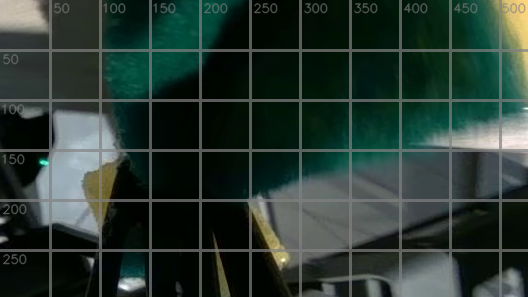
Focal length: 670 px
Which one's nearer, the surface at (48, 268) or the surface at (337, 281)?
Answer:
surface at (337, 281)
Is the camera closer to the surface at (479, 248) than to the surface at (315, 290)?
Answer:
no
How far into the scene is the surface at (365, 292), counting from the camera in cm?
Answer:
42.7
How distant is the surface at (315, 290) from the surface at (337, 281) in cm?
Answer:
1.5
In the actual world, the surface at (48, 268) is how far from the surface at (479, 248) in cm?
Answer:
35.0
